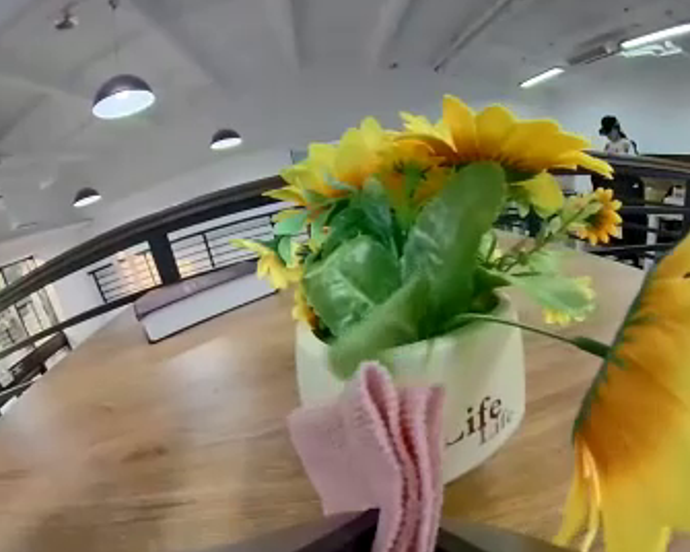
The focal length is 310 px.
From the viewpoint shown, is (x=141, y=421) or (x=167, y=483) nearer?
(x=167, y=483)

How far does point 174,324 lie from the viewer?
0.438 metres

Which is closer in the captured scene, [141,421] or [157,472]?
[157,472]

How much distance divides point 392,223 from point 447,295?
0.133ft

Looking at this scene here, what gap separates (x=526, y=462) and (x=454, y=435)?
50 mm

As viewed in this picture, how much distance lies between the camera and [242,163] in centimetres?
578.5

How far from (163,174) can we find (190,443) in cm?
637.8

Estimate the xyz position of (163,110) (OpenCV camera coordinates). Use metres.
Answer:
(-2.960, -2.818, 4.885)

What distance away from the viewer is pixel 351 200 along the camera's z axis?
0.150 metres

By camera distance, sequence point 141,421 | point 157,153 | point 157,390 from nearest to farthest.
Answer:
point 141,421
point 157,390
point 157,153

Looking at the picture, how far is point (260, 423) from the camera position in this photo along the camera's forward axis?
0.657 ft

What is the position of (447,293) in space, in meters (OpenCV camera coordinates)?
(0.039, 0.006, 0.117)

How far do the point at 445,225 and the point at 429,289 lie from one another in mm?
26

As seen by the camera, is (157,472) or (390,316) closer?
(390,316)

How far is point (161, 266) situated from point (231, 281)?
64.3 cm

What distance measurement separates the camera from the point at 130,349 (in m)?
0.429

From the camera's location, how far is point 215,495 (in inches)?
5.61

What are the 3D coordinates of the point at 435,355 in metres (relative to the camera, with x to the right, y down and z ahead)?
(0.033, 0.029, 0.109)

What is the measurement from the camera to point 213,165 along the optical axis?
5.647 m

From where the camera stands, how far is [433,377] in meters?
0.109

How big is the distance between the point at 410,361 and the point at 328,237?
0.238 feet

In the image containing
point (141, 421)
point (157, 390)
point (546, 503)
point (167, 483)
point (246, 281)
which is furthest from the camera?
point (246, 281)

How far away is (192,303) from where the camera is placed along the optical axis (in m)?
0.454
